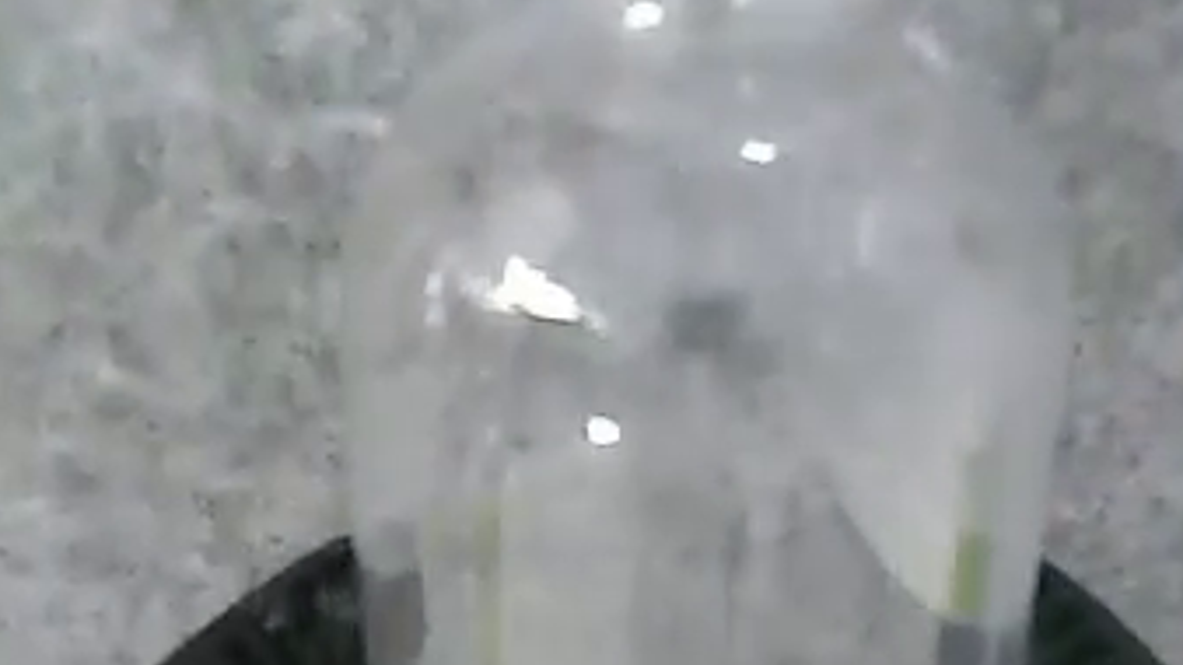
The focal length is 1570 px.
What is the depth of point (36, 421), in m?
0.13
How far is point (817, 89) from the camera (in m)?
0.11
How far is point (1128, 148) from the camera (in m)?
0.12
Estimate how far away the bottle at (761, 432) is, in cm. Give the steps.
Physical size: about 5.4 cm
Edge pixels: (351, 432), (1055, 432)
Apparent size = 1055 - 351 = 704 px
Distance = focal length * physical size / apparent size = 1570 * 5.4 / 704 = 12.0 cm
